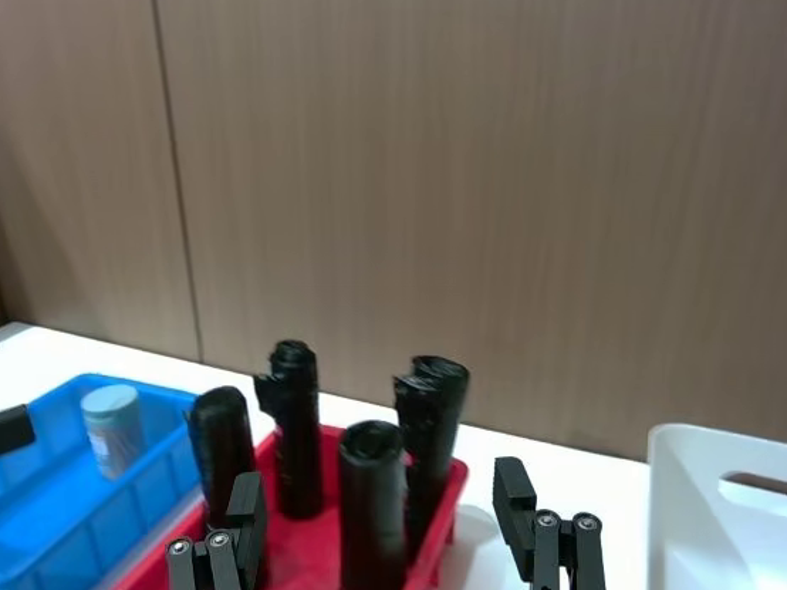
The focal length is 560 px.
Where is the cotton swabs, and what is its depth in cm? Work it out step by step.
Pixel: (111, 427)
Edges: (89, 436), (140, 427)
Size in the image = sqrt((140 - 89)**2 + (436 - 427)**2) = 52 px
Physical size ~ 4.6 cm
Depth = focal length * physical size / size in the image = 560 * 4.6 / 52 = 49.5 cm
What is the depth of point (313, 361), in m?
0.448
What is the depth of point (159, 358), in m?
0.779
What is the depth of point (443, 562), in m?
0.451
